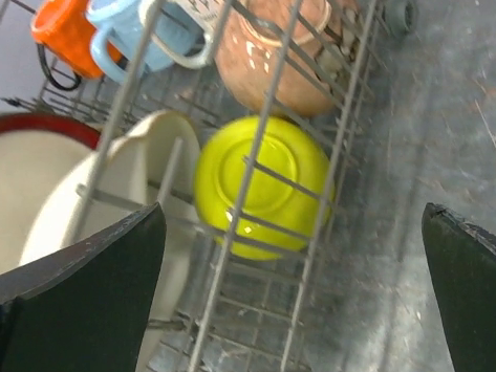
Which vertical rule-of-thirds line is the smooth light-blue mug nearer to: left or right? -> Left
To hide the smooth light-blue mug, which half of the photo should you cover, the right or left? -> Left
